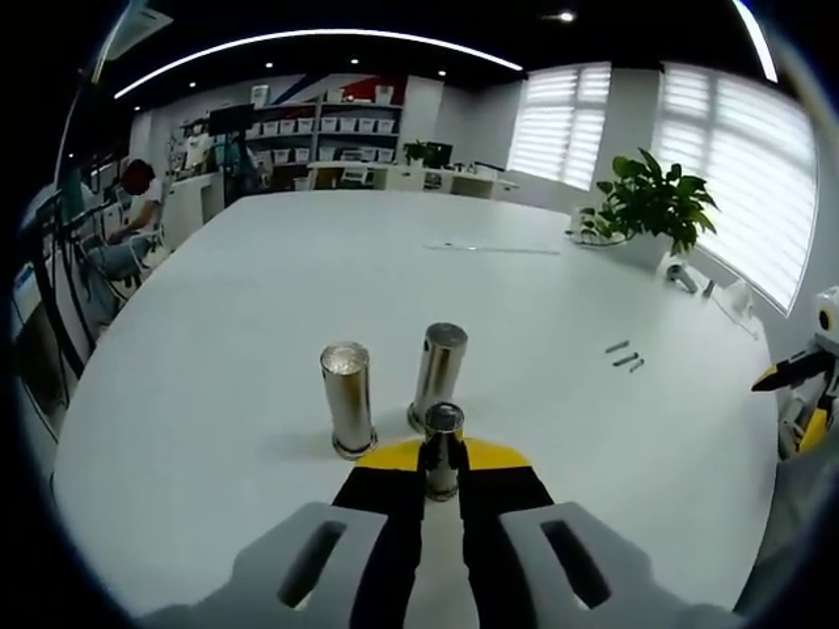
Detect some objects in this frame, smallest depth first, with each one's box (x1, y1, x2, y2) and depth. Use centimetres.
1. white window blind: [507, 64, 611, 190]; 262.8 cm
2. green potted plant: [402, 140, 429, 166]; 284.9 cm
3. white storage bin: [296, 118, 313, 134]; 350.3 cm
4. white storage bin: [375, 85, 393, 105]; 362.9 cm
5. white storage bin: [321, 117, 338, 132]; 365.0 cm
6. white storage bin: [358, 118, 376, 134]; 388.7 cm
7. white storage bin: [319, 147, 336, 161]; 394.1 cm
8. white storage bin: [376, 119, 395, 134]; 402.7 cm

